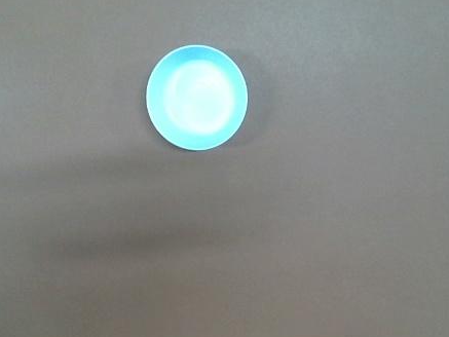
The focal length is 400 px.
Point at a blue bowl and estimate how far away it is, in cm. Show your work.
Location: (197, 86)
Edge pixels: (196, 45), (196, 150)
Apparent size = 150 − 45 = 105 px
True size ≈ 12.5 cm
Depth = focal length × true size ÷ apparent size = 400 × 12.5 ÷ 105 = 47.6 cm
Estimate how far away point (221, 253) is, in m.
0.577
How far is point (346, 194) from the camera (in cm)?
54.3
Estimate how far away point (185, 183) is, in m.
0.548
